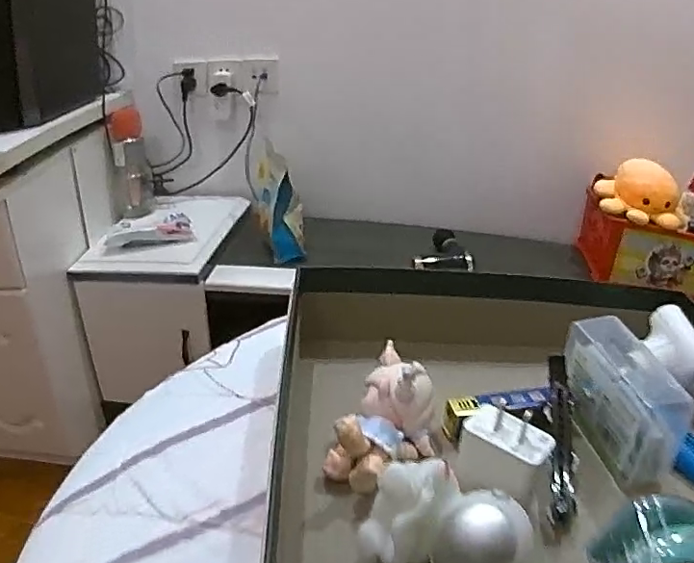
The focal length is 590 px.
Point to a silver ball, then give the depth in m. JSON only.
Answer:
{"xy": [481, 533], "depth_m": 0.209}

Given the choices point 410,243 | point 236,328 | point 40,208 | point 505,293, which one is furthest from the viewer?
point 410,243

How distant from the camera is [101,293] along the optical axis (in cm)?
115.0

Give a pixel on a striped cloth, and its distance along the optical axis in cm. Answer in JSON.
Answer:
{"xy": [200, 555], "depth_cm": 24.1}

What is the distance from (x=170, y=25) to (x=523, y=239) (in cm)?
97.8

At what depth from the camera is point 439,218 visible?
140.9cm

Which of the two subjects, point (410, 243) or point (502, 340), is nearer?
point (502, 340)

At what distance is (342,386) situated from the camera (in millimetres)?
354

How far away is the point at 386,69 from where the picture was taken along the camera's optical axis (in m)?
1.273

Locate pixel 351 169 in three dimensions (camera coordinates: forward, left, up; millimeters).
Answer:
(1383, -10, 265)

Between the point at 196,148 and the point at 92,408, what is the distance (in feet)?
2.158

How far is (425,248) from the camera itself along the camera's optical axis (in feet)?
4.239

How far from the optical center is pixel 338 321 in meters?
0.388

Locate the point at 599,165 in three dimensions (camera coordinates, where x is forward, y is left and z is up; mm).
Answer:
(1301, -583, 299)

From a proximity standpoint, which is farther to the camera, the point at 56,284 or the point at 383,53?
the point at 383,53

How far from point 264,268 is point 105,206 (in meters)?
0.427

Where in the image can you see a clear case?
[623,397]

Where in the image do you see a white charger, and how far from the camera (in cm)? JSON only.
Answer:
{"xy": [503, 446], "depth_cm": 24.3}

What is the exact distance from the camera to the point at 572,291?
0.383m

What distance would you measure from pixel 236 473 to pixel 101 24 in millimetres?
1333

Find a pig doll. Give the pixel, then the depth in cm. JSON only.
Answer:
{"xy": [389, 410], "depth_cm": 29.1}

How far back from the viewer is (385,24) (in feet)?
4.026
